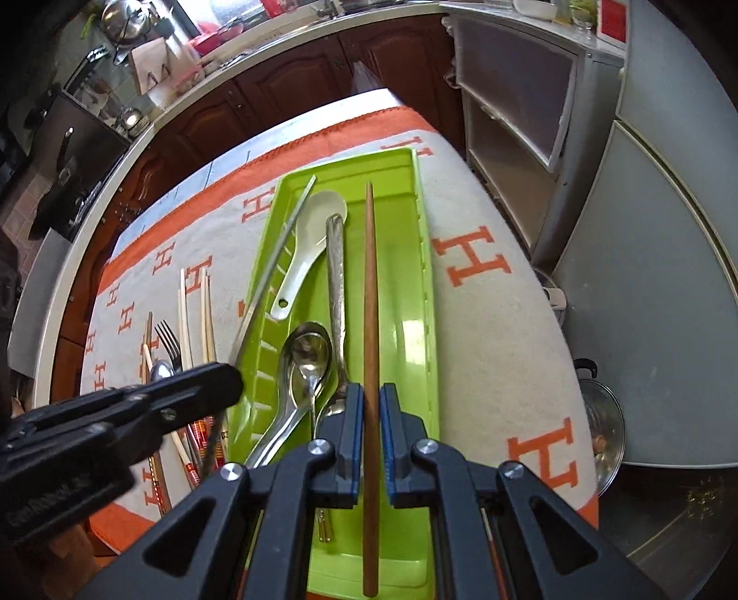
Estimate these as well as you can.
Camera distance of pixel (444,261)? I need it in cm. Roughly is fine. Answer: Approx. 20 cm.
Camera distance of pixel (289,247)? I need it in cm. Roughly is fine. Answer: Approx. 22 cm.
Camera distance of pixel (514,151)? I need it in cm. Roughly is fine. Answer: Approx. 62 cm.
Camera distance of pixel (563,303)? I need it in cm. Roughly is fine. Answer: Approx. 63 cm.
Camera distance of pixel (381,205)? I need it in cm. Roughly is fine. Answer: Approx. 23 cm.
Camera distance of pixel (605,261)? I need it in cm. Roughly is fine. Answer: Approx. 41 cm.
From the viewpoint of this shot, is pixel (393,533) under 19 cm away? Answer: Yes.
